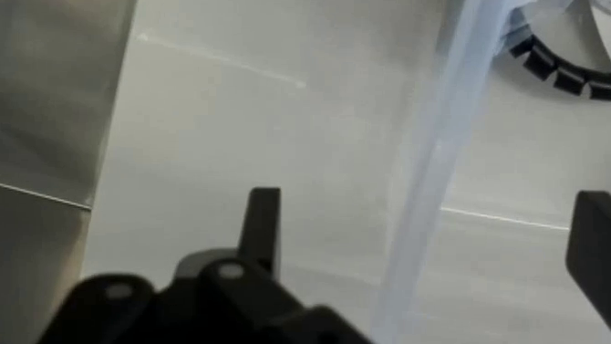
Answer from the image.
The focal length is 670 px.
What distance is point [595, 72] from the camera at? Round it. Reply in plain English. Around 0.25 meters.
Compute the depth of point [364, 161] in camera coordinates. Round it. Reply in plain English. Roughly 0.28 meters from the viewpoint.
please estimate depth for point [308, 10]
Round it. Reply in plain English. The camera is 0.25 meters from point [308, 10].
0.5 meters: is point [93, 213] farther than that from the camera? Write 1 for yes and 0 for no. 0
